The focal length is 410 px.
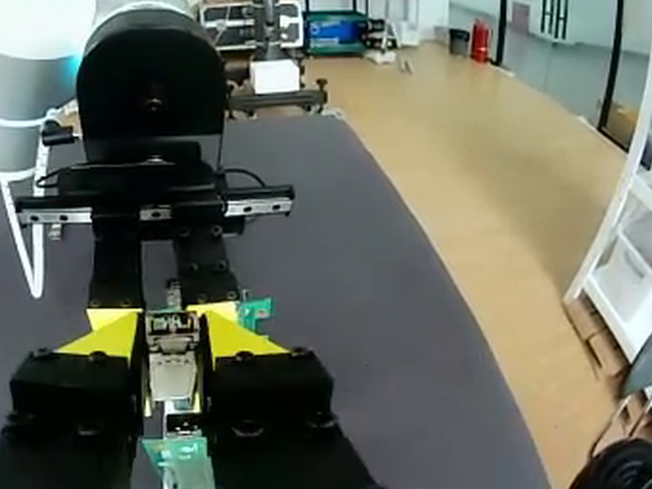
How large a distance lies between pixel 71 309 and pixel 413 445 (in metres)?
0.348

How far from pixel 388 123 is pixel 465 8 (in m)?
2.707

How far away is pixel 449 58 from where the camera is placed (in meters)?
3.813

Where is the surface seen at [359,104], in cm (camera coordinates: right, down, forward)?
(26.7, -94.7, 271.7)

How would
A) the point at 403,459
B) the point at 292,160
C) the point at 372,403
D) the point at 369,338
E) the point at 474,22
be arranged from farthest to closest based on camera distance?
the point at 474,22, the point at 292,160, the point at 369,338, the point at 372,403, the point at 403,459

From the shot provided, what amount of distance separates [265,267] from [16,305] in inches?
10.99

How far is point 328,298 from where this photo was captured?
0.412 meters

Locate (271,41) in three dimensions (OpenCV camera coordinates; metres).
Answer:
(-0.258, -1.129, 2.057)

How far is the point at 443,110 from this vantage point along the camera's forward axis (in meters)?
2.722

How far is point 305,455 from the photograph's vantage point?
73 millimetres

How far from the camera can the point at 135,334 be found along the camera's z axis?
0.312ft

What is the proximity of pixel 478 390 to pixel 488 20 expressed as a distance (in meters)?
4.549

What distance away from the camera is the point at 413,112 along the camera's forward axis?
2.658m

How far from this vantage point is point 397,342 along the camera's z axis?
37.4cm

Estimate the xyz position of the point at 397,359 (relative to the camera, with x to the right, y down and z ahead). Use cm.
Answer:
(7.1, 10.5, 36.0)

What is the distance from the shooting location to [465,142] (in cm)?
235.3

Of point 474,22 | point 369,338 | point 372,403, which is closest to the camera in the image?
point 372,403

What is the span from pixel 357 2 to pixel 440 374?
4.255 m

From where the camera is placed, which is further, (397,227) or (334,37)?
(334,37)

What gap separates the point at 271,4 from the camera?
1959 millimetres

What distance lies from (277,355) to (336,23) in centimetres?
403.9

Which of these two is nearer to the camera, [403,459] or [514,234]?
[403,459]
